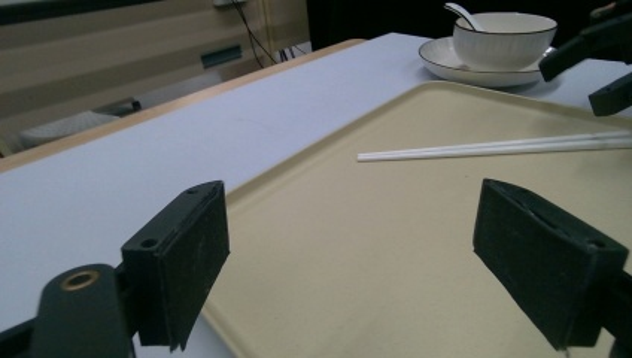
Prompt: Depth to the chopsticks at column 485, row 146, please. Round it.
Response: 12 inches

